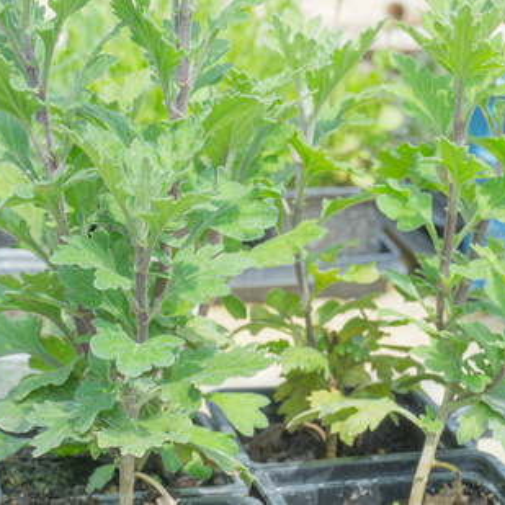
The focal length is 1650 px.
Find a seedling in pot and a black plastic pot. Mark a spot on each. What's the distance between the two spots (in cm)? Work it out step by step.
Seedling in pot: pixel (298, 316), depth ~ 69.0 cm
Black plastic pot: pixel (185, 496), depth ~ 61.4 cm
Difference across the image ~ 7.7 cm
Depth difference = 69.0 - 61.4 = 7.6 cm
Distance = sqrt(difference across the image**2 + depth difference**2) = sqrt(7.7**2 + 7.6**2) = 10.8 cm
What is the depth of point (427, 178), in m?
0.639
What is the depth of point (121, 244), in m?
0.583
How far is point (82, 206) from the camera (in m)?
0.590
